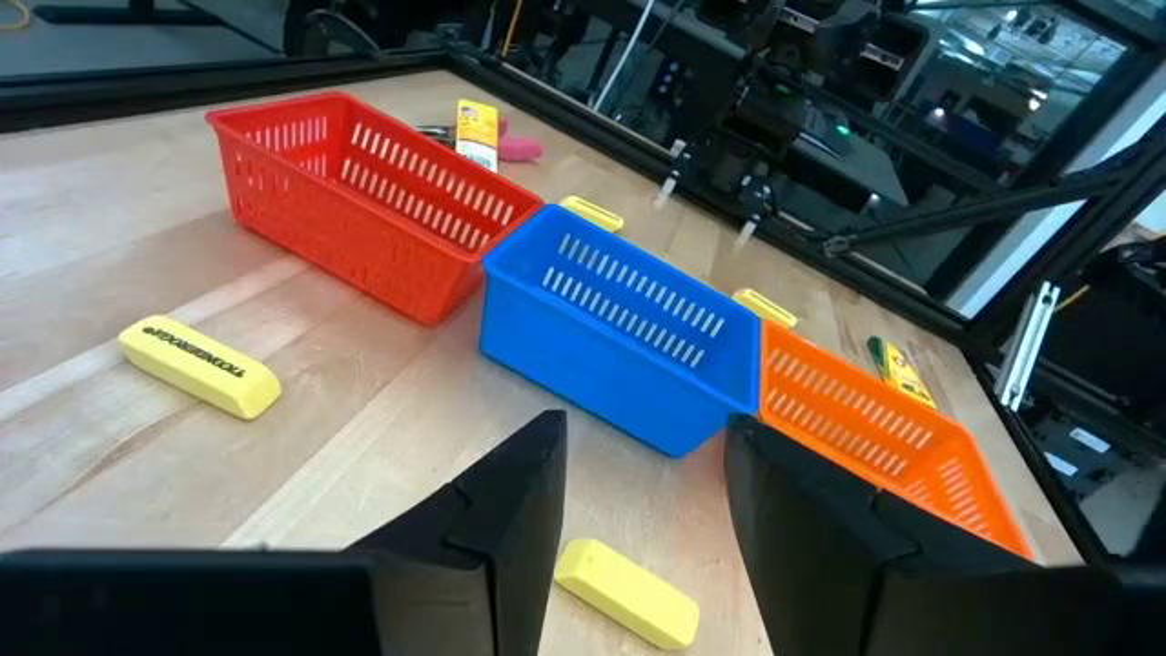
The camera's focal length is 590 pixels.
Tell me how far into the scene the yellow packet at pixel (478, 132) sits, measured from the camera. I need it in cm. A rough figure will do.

54 centimeters

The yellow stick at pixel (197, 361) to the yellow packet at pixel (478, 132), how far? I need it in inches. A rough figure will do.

14 inches

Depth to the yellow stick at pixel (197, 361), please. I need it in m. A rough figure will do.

0.23 meters

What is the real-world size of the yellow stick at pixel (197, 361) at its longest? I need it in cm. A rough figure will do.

6 centimeters

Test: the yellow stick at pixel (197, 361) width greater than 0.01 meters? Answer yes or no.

Yes

